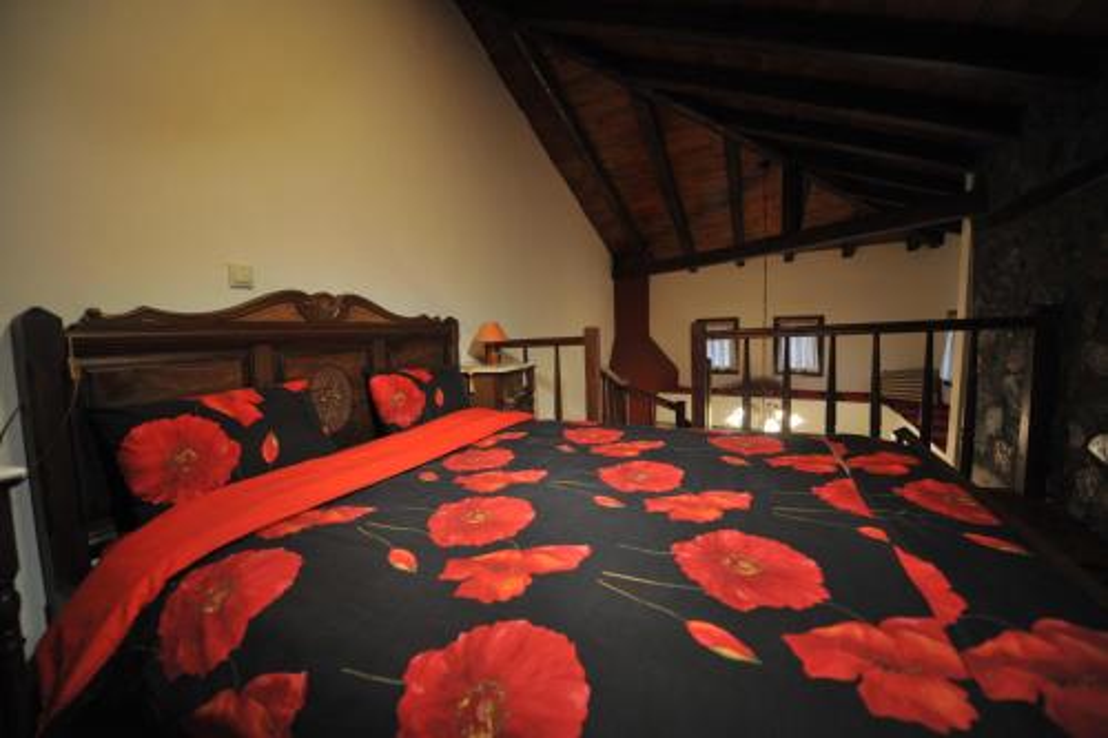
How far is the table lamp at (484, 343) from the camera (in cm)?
306.1
